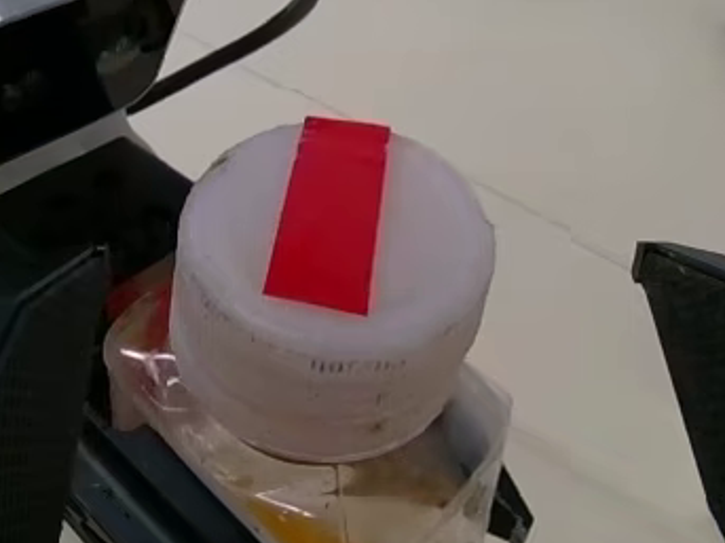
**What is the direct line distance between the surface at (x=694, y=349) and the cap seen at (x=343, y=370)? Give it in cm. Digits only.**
3.8

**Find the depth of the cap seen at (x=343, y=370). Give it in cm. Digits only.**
9.4

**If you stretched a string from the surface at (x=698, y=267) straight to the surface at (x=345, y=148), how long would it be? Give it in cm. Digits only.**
4.4

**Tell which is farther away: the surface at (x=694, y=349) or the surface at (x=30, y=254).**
surface at (x=30, y=254)

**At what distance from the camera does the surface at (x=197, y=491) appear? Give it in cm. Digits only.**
11.7

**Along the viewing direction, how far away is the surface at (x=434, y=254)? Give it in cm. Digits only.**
10.1

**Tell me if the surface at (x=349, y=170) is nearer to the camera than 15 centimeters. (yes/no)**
yes

